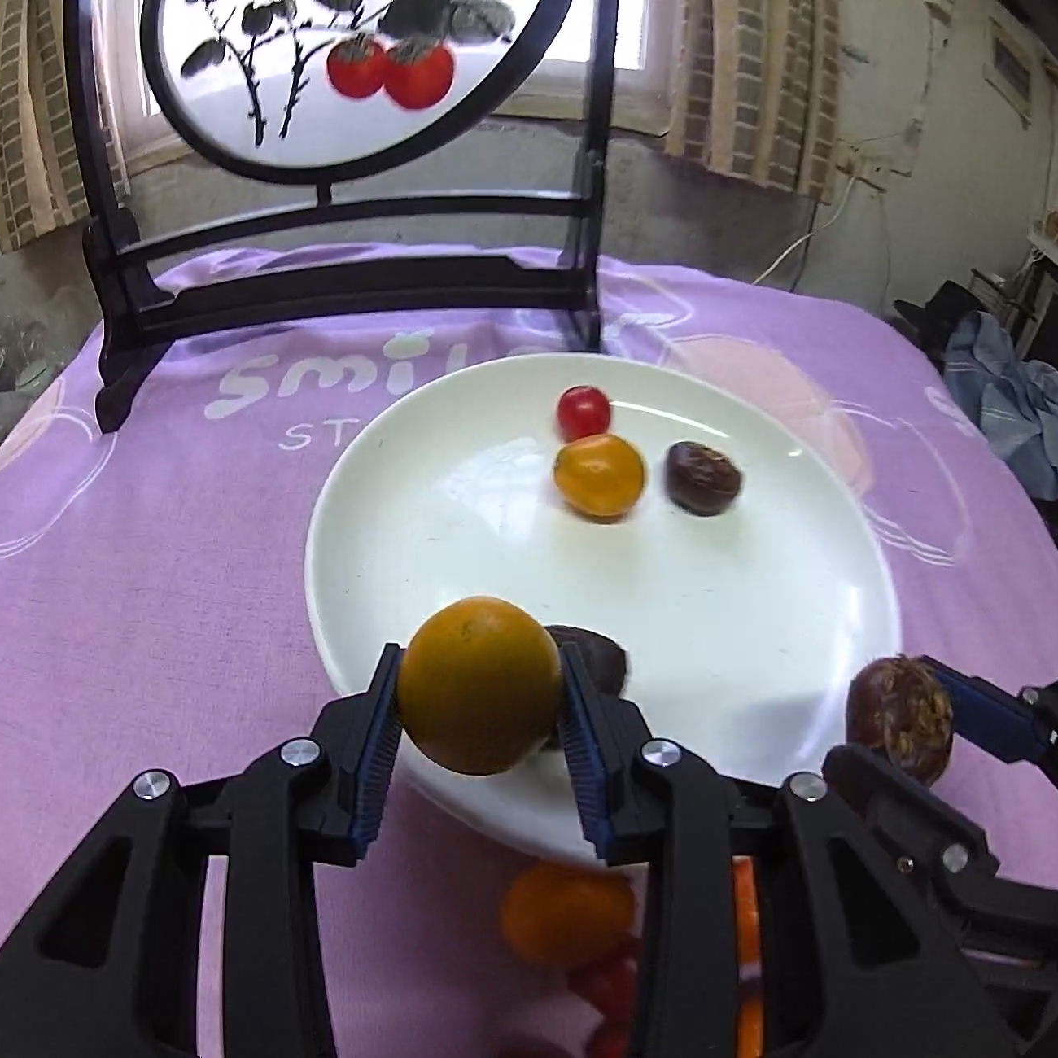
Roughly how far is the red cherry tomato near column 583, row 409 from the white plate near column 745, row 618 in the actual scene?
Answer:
approximately 129 mm
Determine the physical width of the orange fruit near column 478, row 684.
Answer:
approximately 38 mm
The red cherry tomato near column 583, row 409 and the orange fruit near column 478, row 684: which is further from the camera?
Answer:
the red cherry tomato
